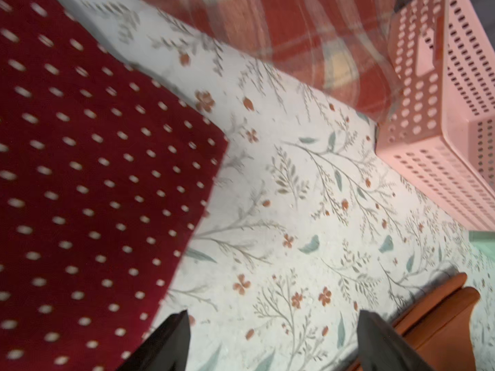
The sideways and vertical offset from the gripper's axis to the polka-dot skirt at column 66, row 184 is 10.5 centimeters left and 3.8 centimeters up.
The sideways and vertical offset from the gripper's axis to the plaid skirt at column 316, row 42 is 4.1 centimeters right and 10.8 centimeters up.
In this image, the depth of the plaid skirt at column 316, row 42 is roughly 20.7 centimeters.
